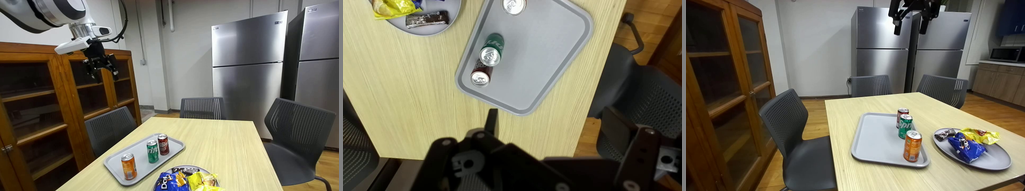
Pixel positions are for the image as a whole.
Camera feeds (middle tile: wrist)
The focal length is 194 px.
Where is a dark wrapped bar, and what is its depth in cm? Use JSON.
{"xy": [428, 19], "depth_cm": 55.3}
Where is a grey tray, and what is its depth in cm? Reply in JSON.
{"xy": [533, 52], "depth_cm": 59.9}
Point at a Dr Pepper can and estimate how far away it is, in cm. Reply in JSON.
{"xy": [480, 77], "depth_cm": 53.2}
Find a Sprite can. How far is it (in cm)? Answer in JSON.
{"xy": [490, 54], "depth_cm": 49.7}
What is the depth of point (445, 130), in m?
0.816
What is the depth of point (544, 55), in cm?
60.3
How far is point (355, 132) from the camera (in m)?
1.026
